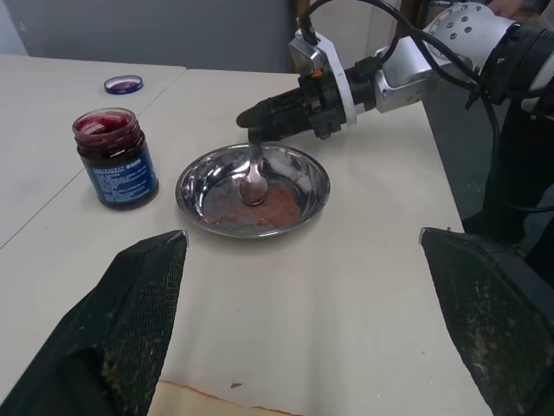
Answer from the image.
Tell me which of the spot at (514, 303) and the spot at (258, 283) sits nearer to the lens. The spot at (514, 303).
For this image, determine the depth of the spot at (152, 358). ~7.6 centimeters.
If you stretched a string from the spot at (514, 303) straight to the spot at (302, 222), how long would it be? ~22.1 centimeters.
